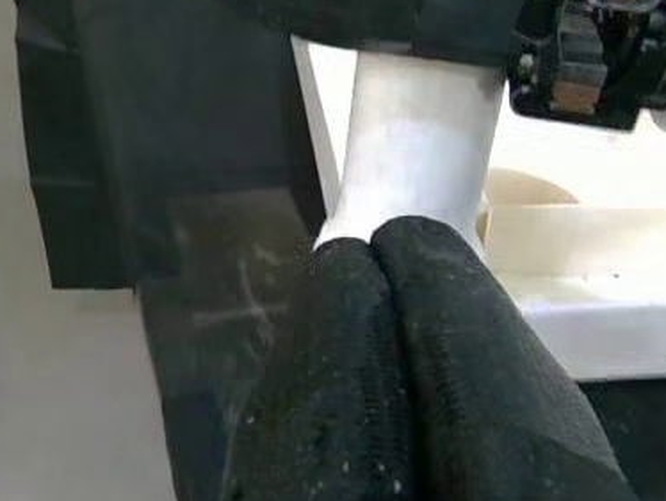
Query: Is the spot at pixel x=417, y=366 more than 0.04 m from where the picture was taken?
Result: yes
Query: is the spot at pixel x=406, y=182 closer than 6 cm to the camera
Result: no
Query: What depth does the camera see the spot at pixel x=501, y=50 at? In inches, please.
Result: 5.2 in
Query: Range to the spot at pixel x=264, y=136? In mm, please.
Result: 365 mm
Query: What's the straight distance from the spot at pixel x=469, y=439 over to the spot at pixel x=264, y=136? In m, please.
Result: 0.315 m
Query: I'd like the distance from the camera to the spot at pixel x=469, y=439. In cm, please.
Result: 6.2 cm
